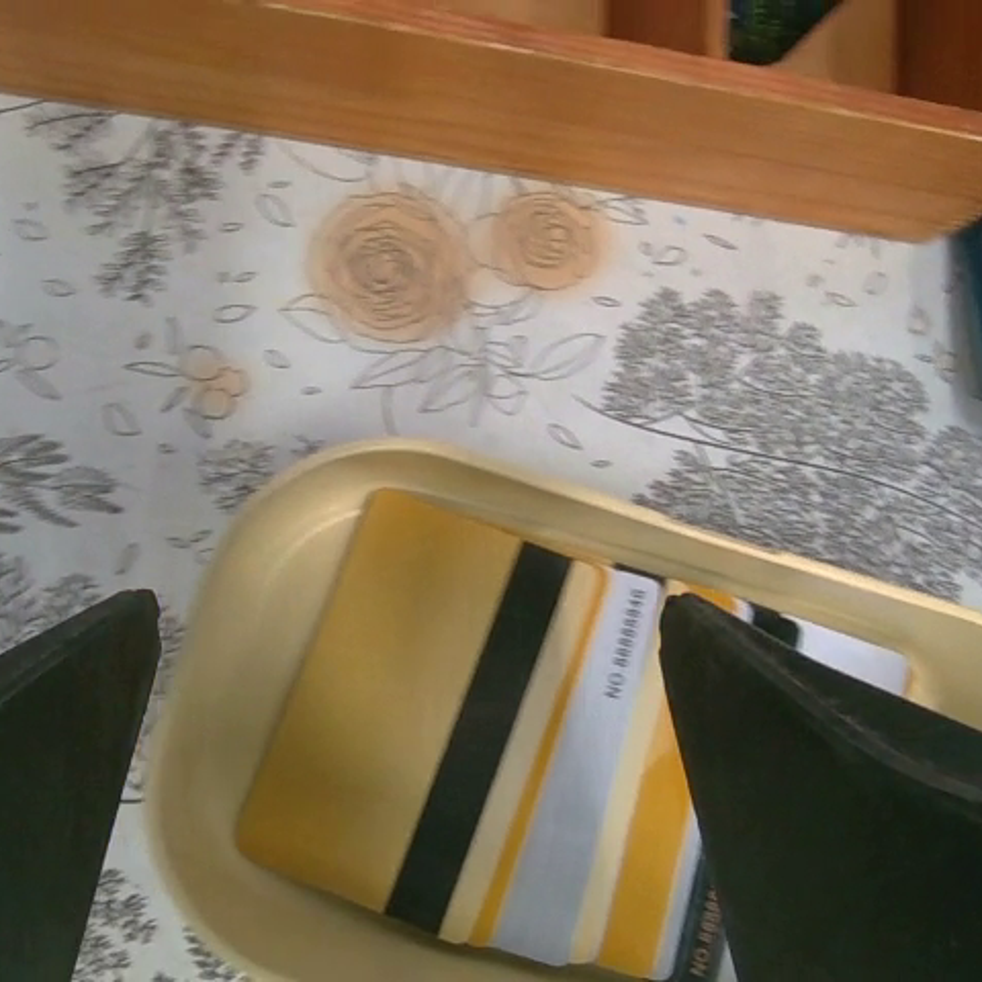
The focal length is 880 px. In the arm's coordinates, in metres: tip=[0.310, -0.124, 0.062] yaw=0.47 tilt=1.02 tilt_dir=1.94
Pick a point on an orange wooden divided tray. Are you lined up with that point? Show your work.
Orange wooden divided tray: at (886, 134)
Spot straight below the gripper: (381, 614)
Error right in the image ~ 0.106 m
Error up in the image ~ 0.105 m
Image right, in the arm's axes = (cos(yaw), sin(yaw)) = (cos(0.47), sin(0.47)) = (0.892, 0.453)
Image up, in the arm's axes = (-sin(yaw), cos(yaw)) = (-0.453, 0.892)
Move = error right * image right + error up * image up = 0.106 * (0.892, 0.453) + 0.105 * (-0.453, 0.892) = (0.047, 0.142) m
New position = tip + move = (0.310, -0.124) + (0.047, 0.142) = (0.357, 0.018) m
Distance to move = sqrt(0.047**2 + 0.142**2) = 0.150 m
Lined up (within 0.02 m)? 0.150 >= 0.02, so no
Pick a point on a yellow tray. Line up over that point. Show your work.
Yellow tray: at (277, 929)
Spot straight below the gripper: (381, 614)
Error right in the image ~ -0.021 m
Error up in the image ~ -0.062 m
Image right, in the arm's axes = (cos(yaw), sin(yaw)) = (cos(0.47), sin(0.47)) = (0.892, 0.453)
Image up, in the arm's axes = (-sin(yaw), cos(yaw)) = (-0.453, 0.892)
Move = error right * image right + error up * image up = -0.021 * (0.892, 0.453) + (-0.062) * (-0.453, 0.892) = (0.009, -0.065) m
New position = tip + move = (0.310, -0.124) + (0.009, -0.065) = (0.319, -0.189) m
Distance to move = sqrt(0.009**2 + (-0.065)**2) = 0.066 m
Already lined up (within 0.02 m)? 0.066 >= 0.02, so no
